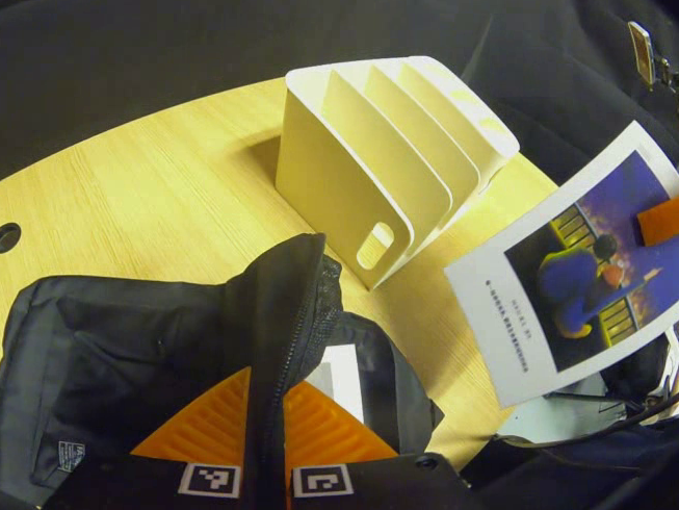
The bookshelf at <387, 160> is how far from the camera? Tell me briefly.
38.2 centimeters, roughly.
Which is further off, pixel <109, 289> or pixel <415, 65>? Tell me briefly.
Pixel <415, 65>, I'd say.
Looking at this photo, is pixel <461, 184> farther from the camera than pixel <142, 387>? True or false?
true
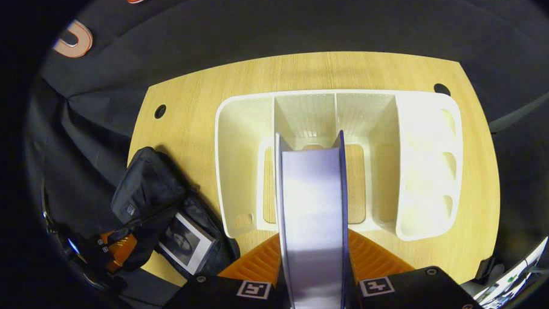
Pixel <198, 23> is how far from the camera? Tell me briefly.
29.3 centimeters, roughly.
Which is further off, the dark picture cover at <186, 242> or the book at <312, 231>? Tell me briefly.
The dark picture cover, I'd say.
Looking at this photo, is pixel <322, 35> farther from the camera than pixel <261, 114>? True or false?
true
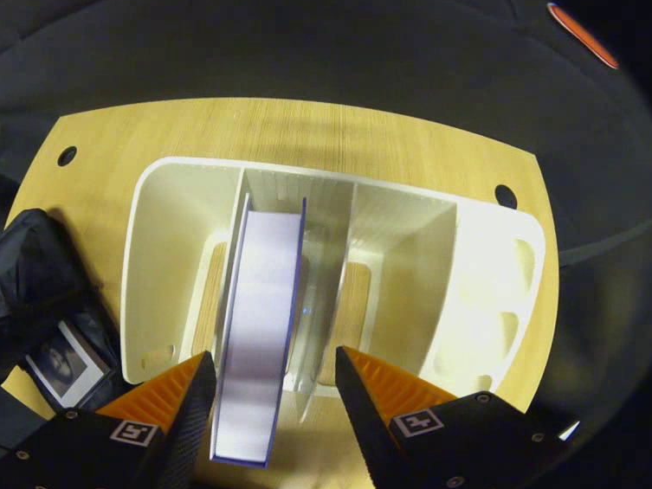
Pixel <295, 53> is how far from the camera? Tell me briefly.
27.5 centimeters, roughly.
